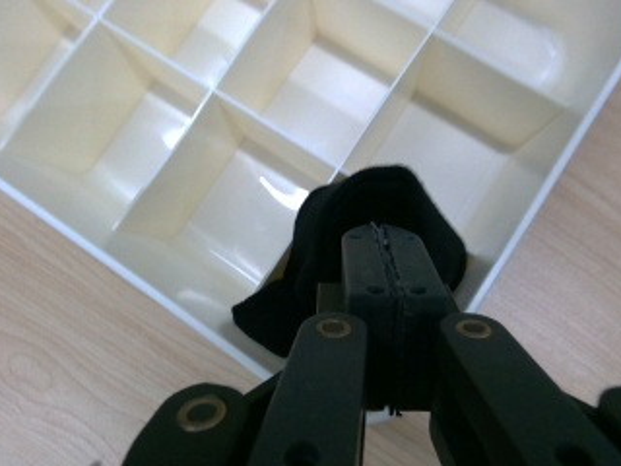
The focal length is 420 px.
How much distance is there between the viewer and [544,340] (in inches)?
7.08

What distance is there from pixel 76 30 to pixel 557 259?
0.264m

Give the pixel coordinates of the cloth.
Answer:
[377,208]

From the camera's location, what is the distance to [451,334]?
0.068 m

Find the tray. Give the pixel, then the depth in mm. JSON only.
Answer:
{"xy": [47, 208], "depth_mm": 135}

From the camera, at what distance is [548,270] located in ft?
0.603

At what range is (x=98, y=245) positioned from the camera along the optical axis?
5.12 inches

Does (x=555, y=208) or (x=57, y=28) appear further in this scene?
(x=57, y=28)

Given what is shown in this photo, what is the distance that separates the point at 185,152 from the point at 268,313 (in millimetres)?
77

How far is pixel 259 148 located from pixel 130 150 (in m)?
0.065

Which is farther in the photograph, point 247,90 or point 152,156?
point 152,156

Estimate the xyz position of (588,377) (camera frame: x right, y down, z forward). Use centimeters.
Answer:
(12.2, 6.4, 17.5)

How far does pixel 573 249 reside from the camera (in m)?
0.184

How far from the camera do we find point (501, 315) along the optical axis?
0.184 meters

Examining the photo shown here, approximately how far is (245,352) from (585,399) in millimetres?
153

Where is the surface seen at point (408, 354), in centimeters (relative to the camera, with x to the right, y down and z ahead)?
(1.9, 2.3, 7.9)

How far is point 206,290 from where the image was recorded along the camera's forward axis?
0.165 metres

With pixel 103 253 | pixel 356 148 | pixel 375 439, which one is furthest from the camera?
pixel 375 439

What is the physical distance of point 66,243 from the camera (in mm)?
214
